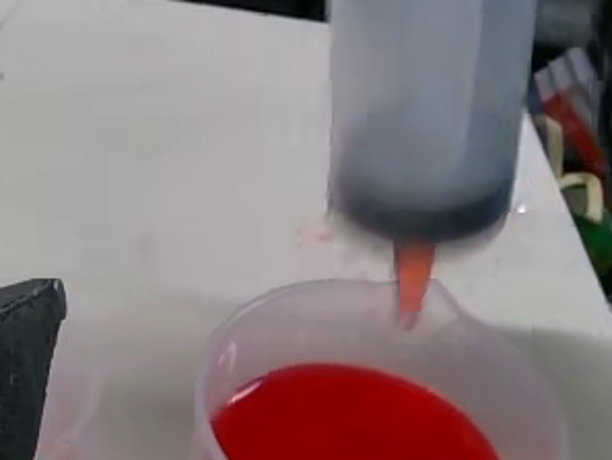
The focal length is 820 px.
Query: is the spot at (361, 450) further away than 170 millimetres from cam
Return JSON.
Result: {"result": true}
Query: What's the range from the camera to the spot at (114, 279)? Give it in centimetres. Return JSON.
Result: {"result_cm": 37.6}
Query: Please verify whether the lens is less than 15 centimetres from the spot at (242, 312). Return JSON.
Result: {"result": false}
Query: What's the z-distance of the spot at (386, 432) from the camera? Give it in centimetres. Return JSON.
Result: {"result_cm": 24.2}
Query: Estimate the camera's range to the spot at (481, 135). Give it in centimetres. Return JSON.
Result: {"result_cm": 17.0}
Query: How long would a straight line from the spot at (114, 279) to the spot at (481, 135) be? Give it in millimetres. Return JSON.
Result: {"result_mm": 245}
